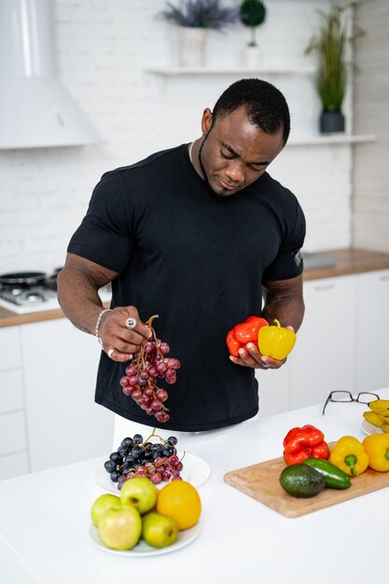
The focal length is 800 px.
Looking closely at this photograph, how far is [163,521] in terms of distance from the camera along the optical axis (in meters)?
1.43

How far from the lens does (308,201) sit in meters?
4.82

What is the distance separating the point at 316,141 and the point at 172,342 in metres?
2.72

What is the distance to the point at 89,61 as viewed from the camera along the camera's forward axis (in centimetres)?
392

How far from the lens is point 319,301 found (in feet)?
13.6

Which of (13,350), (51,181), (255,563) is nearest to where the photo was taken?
(255,563)

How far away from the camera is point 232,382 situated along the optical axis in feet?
7.21

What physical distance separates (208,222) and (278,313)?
15.8 inches

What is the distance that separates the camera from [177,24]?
4.13 m

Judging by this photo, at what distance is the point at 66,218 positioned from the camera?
3990mm

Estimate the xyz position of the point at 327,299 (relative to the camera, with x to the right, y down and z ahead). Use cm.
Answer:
(69, 4, 418)

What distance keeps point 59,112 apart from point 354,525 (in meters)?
2.46

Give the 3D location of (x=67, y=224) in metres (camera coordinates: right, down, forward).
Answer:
(-0.63, -0.34, 4.00)

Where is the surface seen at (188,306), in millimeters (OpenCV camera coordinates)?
(-15, 38, 2104)

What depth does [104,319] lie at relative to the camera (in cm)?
175

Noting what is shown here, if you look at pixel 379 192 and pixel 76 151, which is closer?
pixel 76 151

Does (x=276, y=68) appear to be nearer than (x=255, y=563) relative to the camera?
No

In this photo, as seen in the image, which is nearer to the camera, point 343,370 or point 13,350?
point 13,350

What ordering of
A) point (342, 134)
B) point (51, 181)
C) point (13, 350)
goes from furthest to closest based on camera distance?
point (342, 134) > point (51, 181) > point (13, 350)

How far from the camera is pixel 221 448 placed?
6.49ft

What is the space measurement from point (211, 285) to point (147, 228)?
224 millimetres

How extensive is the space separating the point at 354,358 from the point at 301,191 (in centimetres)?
106

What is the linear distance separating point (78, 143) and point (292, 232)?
152 centimetres
